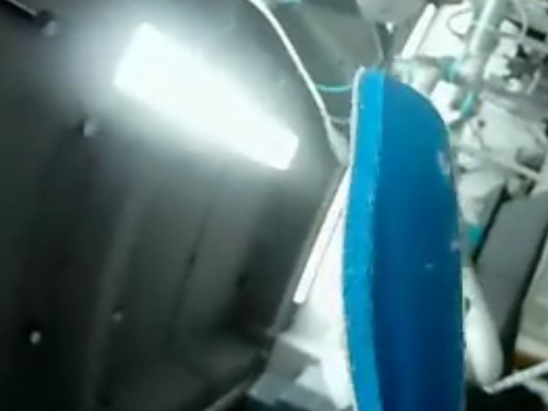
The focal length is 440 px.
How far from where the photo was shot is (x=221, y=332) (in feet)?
17.522

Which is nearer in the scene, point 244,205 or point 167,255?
point 167,255

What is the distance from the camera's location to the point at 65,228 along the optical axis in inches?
108.96

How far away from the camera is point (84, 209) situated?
2857 millimetres

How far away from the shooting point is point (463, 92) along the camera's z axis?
1.773 meters

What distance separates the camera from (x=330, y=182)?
521.7 centimetres

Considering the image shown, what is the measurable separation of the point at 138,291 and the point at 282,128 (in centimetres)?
183.7

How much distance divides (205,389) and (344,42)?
494.7cm

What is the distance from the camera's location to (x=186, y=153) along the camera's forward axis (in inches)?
139.99

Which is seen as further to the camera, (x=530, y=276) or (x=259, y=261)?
(x=259, y=261)

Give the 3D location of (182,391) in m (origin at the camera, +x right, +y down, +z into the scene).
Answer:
(-1.108, 1.916, 4.427)

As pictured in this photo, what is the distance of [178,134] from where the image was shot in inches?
133.31

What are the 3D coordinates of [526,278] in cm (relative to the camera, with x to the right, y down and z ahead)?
(70.2, 20.8, 108.4)

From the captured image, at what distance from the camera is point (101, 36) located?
2338 mm

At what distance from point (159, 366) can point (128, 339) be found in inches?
30.28

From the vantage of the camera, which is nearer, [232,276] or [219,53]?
[219,53]

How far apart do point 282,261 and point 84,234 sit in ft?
9.490
